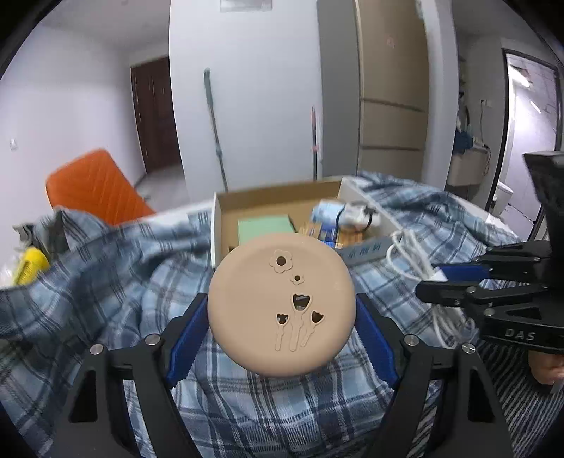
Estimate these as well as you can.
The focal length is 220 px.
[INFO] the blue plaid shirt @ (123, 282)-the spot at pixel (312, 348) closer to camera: The spot at pixel (312, 348).
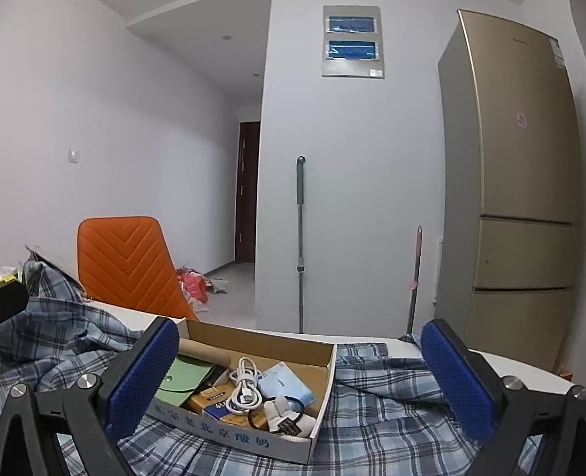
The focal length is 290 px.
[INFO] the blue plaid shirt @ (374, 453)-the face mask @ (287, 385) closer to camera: The blue plaid shirt.
